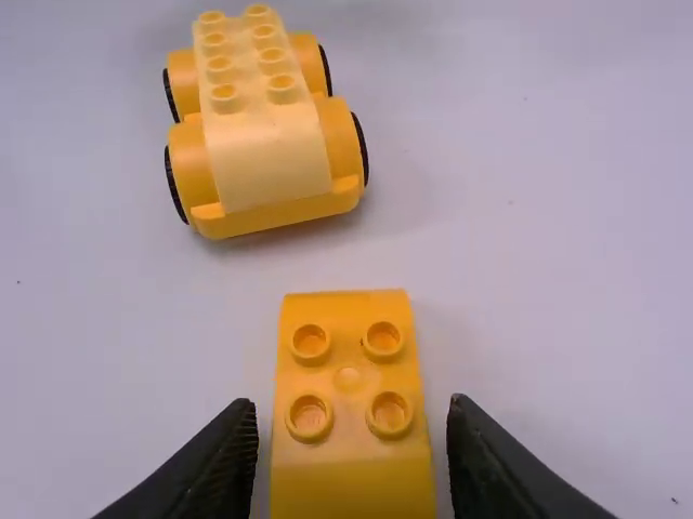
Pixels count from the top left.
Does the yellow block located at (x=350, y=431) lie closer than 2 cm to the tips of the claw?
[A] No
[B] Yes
B
